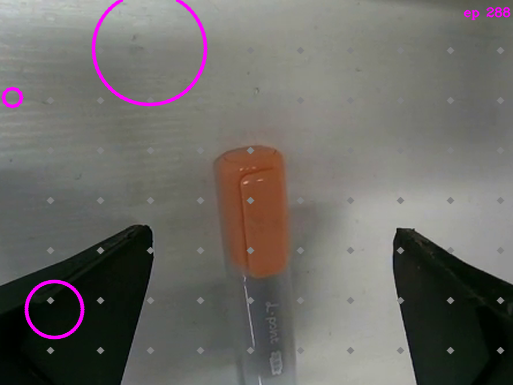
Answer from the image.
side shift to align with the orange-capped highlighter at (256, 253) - 0.5 centimetres to the left
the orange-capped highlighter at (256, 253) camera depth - 16.1 centimetres
